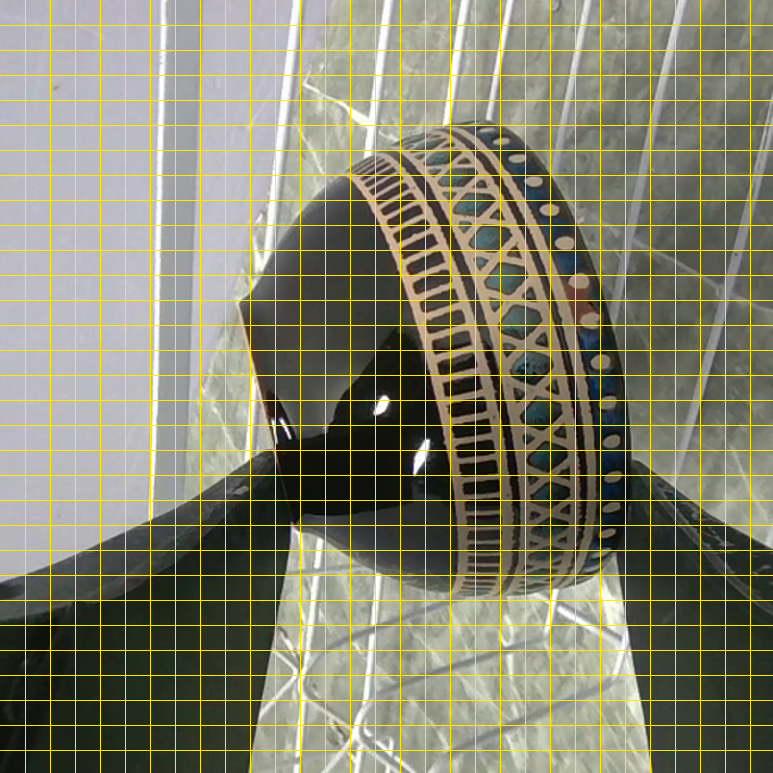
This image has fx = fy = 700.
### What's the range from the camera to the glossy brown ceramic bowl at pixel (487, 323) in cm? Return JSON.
{"answer_cm": 11.5}

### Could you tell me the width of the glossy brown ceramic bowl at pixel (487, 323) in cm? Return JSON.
{"answer_cm": 6.5}

